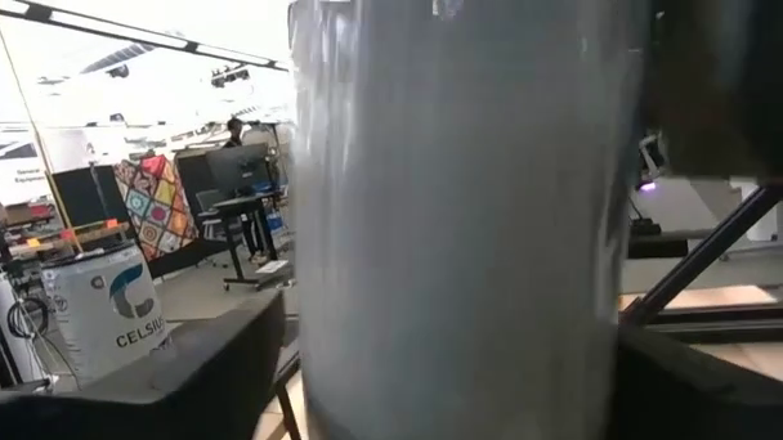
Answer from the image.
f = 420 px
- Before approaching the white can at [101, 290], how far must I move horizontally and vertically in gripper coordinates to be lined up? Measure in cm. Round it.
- Move 17 cm left and 6 cm down.
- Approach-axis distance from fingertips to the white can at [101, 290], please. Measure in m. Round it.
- Looks like 0.13 m.
